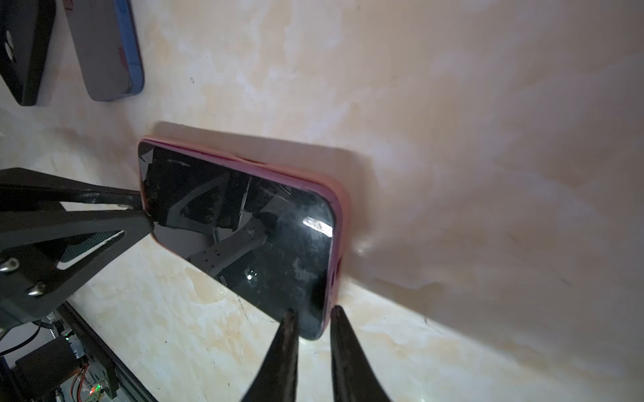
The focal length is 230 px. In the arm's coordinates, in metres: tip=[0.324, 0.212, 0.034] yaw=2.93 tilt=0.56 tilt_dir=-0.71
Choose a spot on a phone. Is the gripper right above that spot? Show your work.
Phone: at (251, 219)
Going straight down, the gripper lands at: (317, 309)
Error right in the image ≈ -0.034 m
Error up in the image ≈ 0.034 m
Image right, in the arm's axes = (cos(yaw), sin(yaw)) = (cos(2.93), sin(2.93)) = (-0.978, 0.210)
Image up, in the arm's axes = (-sin(yaw), cos(yaw)) = (-0.210, -0.978)
Move = error right × image right + error up × image up = -0.034 × (-0.978, 0.210) + 0.034 × (-0.210, -0.978) = (0.026, -0.040) m
New position = tip + move = (0.324, 0.212) + (0.026, -0.040) = (0.350, 0.172) m
Length of the move = √(0.026² + (-0.040)²) = 0.048 m
Lined up (within 0.02 m)? 0.048 ≥ 0.02, so no
